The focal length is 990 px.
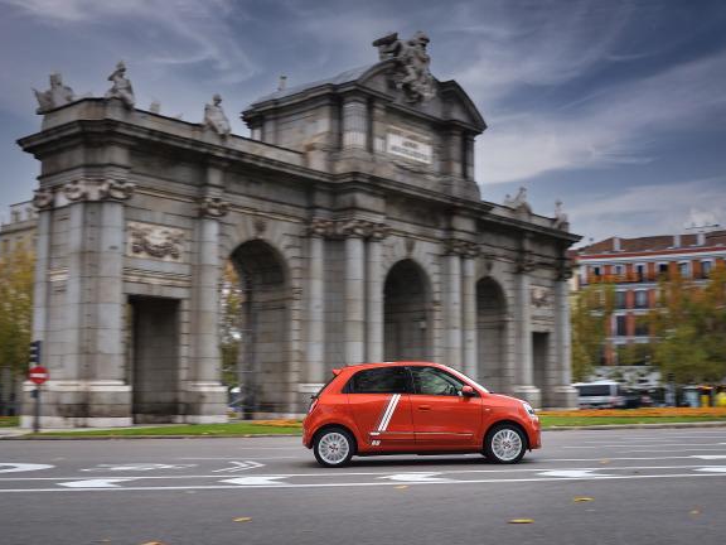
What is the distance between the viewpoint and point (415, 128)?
1840 inches

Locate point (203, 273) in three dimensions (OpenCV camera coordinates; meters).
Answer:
(-5.86, 0.02, 36.29)

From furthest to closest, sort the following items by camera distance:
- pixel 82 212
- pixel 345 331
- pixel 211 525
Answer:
pixel 345 331 → pixel 82 212 → pixel 211 525

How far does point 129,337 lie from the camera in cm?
4165

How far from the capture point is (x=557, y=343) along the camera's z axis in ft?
190

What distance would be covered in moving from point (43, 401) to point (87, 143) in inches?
349

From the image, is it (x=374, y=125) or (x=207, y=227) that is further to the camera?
(x=374, y=125)

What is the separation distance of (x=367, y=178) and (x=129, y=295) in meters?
11.8

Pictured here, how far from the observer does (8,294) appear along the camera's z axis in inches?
2129

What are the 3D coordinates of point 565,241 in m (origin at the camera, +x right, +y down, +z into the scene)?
(12.11, -1.85, 59.31)

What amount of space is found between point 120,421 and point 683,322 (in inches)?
1842

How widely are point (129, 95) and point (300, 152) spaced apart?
951cm

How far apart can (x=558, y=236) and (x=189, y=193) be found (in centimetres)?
2794

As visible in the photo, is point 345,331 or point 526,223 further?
point 526,223

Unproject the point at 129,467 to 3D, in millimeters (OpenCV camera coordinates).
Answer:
(-3770, 3140, 15900)

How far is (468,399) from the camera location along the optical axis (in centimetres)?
1603

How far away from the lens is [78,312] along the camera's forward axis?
108 ft

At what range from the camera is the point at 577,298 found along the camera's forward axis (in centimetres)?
7918

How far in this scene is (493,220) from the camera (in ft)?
169

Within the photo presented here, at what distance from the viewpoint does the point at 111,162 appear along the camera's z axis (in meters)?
33.6

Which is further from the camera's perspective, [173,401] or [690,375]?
[690,375]

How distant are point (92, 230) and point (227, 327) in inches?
1291

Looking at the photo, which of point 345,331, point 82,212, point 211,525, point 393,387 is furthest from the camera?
point 345,331
